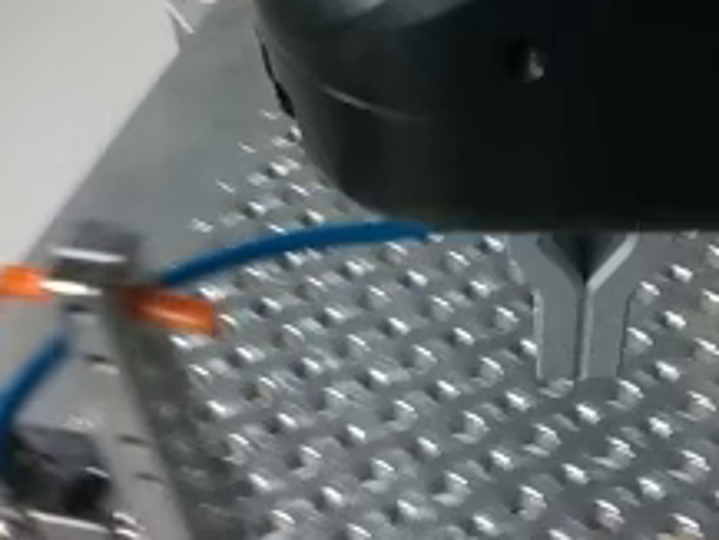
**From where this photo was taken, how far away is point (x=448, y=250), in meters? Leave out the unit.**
0.315

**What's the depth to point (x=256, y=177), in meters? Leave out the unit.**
0.345

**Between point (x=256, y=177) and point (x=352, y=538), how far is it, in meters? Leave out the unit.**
0.138

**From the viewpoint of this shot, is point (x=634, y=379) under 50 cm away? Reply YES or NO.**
YES

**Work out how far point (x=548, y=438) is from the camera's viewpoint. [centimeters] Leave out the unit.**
26.6

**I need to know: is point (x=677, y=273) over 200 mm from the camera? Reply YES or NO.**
YES

